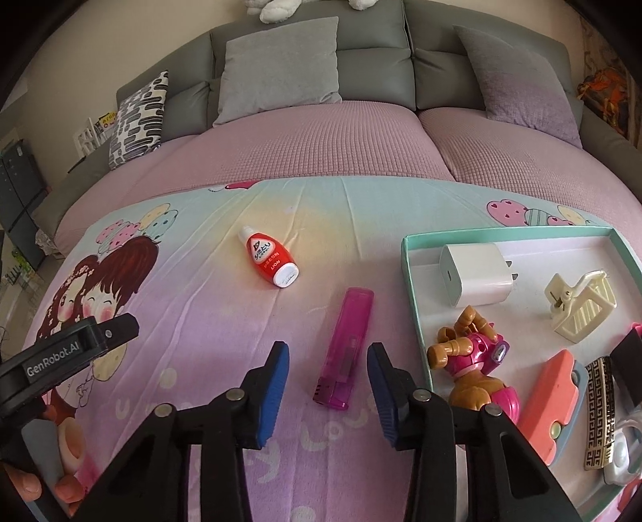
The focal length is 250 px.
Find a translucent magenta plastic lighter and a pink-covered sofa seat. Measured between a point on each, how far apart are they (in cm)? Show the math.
Translucent magenta plastic lighter: pixel (345, 349), depth ≈ 14.2 cm
Pink-covered sofa seat: pixel (321, 141), depth ≈ 36.5 cm
Gap across the image ≈ 27.8 cm
Depth gap = 36.5 − 14.2 = 22.3 cm
Distance = √(gap across the image² + depth gap²) = √(27.8² + 22.3²) = 35.6 cm
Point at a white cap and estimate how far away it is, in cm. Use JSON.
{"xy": [246, 233], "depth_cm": 20.8}
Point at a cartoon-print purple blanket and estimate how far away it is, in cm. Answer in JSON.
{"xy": [209, 305], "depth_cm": 18.2}
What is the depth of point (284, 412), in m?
0.130
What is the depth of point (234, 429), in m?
0.063
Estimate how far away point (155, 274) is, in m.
0.214
